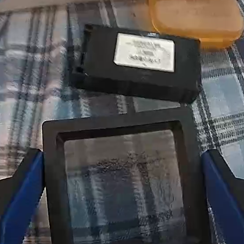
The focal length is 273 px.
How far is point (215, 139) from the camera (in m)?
0.144
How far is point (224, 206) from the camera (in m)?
0.081
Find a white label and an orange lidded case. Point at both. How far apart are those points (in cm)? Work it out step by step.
White label: at (146, 52), depth: about 14.4 cm
Orange lidded case: at (194, 13), depth: about 16.0 cm
Offset in the image plane: about 4.1 cm
Depth offset = 16.0 - 14.4 = 1.6 cm
Distance = sqrt(offset in the image plane^2 + depth offset^2) = sqrt(4.1^2 + 1.6^2) = 4.4 cm
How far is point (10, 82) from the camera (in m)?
0.148
